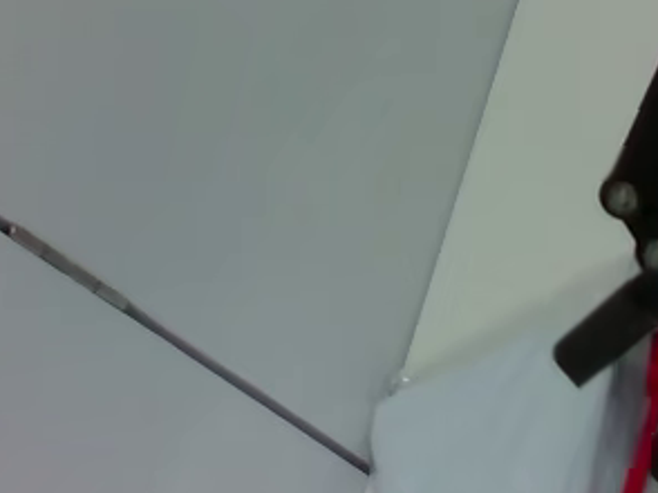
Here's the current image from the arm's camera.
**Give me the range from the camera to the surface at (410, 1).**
About 501 mm from the camera.

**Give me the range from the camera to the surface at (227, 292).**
About 435 mm from the camera.

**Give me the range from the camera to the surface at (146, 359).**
About 412 mm from the camera.

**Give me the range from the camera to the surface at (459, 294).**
About 487 mm from the camera.

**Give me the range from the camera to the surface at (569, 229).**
About 466 mm from the camera.

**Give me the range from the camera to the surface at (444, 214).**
About 512 mm from the camera.

